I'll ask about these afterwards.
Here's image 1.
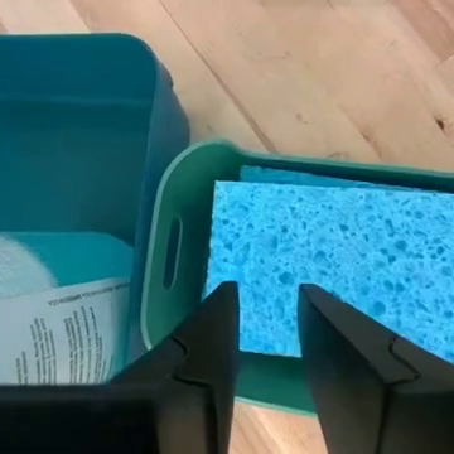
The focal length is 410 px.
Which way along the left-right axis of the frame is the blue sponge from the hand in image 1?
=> right
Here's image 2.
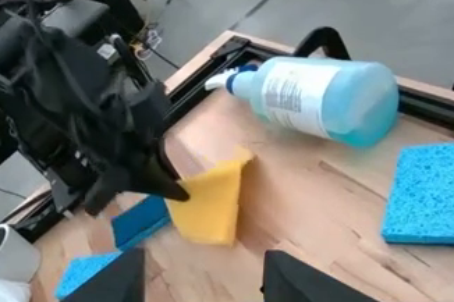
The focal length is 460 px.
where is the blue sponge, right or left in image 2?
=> right
